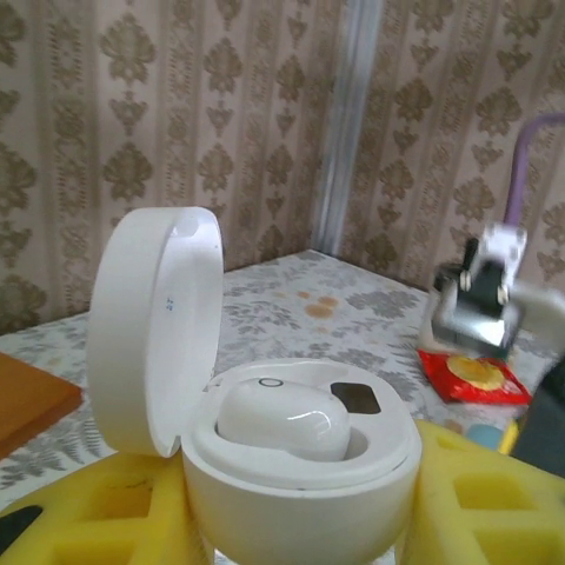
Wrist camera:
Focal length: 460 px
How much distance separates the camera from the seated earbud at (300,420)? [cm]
7 cm

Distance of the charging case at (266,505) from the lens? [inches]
2 in

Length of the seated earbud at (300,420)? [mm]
20 mm

